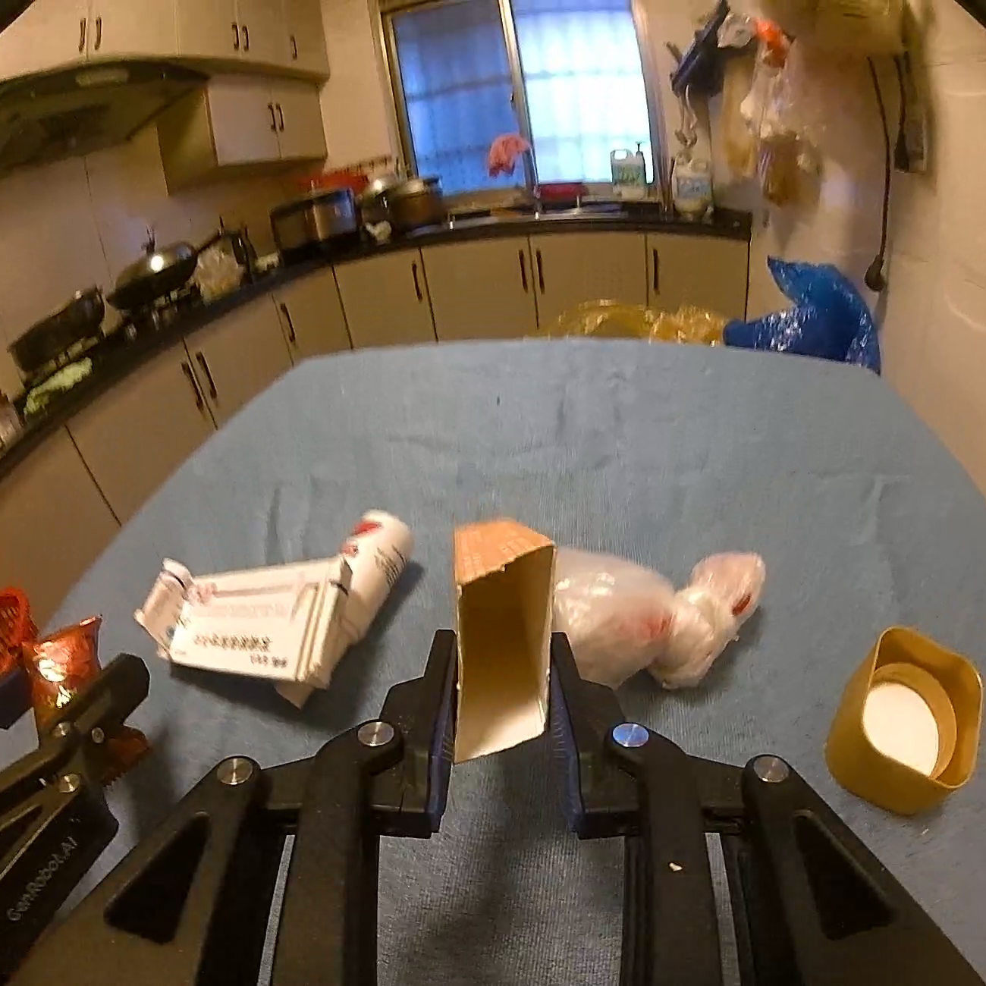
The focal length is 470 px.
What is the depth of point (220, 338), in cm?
101.8
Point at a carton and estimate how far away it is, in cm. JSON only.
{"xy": [501, 560], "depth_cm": 10.7}
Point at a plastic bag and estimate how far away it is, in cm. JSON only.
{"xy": [830, 323], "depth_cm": 54.3}
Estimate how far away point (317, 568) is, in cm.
17.9
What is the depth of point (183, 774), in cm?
14.9
